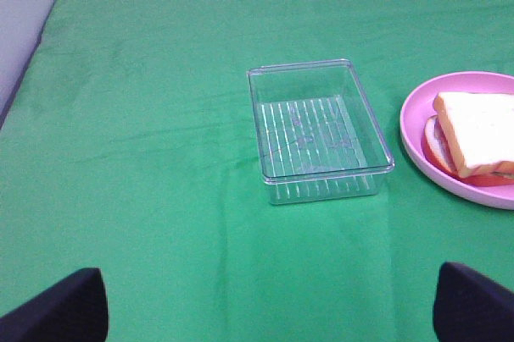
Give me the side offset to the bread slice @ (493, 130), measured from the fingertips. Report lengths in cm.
Right by 25.7 centimeters

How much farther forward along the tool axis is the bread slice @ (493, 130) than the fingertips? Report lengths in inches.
14.2 inches

